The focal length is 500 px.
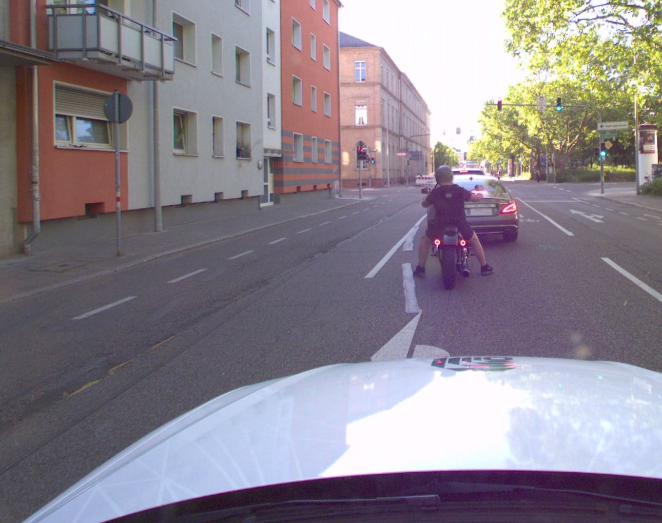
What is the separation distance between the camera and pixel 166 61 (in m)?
13.1

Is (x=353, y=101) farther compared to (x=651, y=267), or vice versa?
(x=353, y=101)

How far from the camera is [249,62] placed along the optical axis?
64.5 feet

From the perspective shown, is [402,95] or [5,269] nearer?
[5,269]

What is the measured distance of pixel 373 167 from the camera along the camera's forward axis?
4852 cm

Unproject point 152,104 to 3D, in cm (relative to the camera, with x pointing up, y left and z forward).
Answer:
(421, 457, 1448)

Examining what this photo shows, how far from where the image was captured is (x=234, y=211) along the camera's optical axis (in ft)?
64.7

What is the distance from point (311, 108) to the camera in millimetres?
26562

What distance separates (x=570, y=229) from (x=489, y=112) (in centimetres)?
6328

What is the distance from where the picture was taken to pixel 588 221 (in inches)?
518

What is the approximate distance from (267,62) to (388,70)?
109 feet

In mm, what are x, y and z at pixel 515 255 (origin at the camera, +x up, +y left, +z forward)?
(48, -3239, 8427)

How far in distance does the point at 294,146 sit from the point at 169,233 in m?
12.1

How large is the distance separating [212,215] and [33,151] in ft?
24.2

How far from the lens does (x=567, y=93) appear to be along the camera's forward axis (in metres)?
42.6

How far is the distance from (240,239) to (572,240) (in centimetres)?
801

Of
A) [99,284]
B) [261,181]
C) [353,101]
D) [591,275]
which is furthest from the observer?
[353,101]

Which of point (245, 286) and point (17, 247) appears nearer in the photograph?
point (245, 286)

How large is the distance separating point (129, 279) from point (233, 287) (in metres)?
2.10

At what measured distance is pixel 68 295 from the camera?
8.23 metres

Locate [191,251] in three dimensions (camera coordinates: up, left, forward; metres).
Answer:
(0.31, 2.83, 12.12)

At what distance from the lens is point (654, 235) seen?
32.3 feet

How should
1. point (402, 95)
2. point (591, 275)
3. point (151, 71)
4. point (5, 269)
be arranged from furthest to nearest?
point (402, 95)
point (151, 71)
point (5, 269)
point (591, 275)
